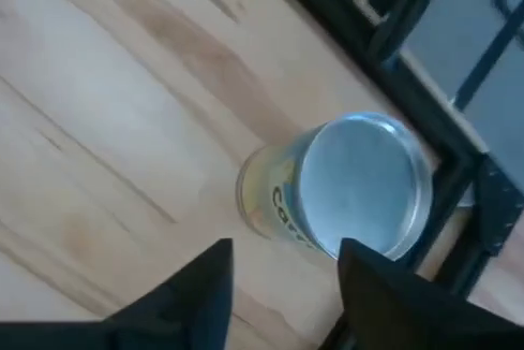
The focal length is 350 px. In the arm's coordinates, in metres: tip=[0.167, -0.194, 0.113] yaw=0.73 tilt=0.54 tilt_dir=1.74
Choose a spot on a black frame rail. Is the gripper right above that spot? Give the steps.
Black frame rail: at (464, 171)
Going straight down, the gripper lands at: (212, 238)
Gap right in the image ≈ 0.200 m
Gap up in the image ≈ 0.051 m
Image right, in the arm's axes = (cos(yaw), sin(yaw)) = (cos(0.73), sin(0.73)) = (0.745, 0.667)
Image up, in the arm's axes = (-sin(yaw), cos(yaw)) = (-0.667, 0.745)
Move = gap right · image right + gap up · image up = 0.200 · (0.745, 0.667) + 0.051 · (-0.667, 0.745) = (0.115, 0.171) m
Target = tip + move = (0.167, -0.194) + (0.115, 0.171) = (0.282, -0.023) m
Distance to move = √(0.115² + 0.171²) = 0.206 m
Lined up (within 0.02 m)? 0.206 ≥ 0.02, so no
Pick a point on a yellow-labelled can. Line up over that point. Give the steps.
Yellow-labelled can: at (346, 204)
Going straight down, the gripper lands at: (212, 238)
Gap right in the image ≈ 0.040 m
Gap up in the image ≈ 0.018 m
Image right, in the arm's axes = (cos(yaw), sin(yaw)) = (cos(0.73), sin(0.73)) = (0.745, 0.667)
Image up, in the arm's axes = (-sin(yaw), cos(yaw)) = (-0.667, 0.745)
Move = gap right · image right + gap up · image up = 0.040 · (0.745, 0.667) + 0.018 · (-0.667, 0.745) = (0.018, 0.040) m
Target = tip + move = (0.167, -0.194) + (0.018, 0.040) = (0.185, -0.154) m
Distance to move = √(0.018² + 0.040²) = 0.044 m
Already lined up (within 0.02 m)? 0.044 ≥ 0.02, so no
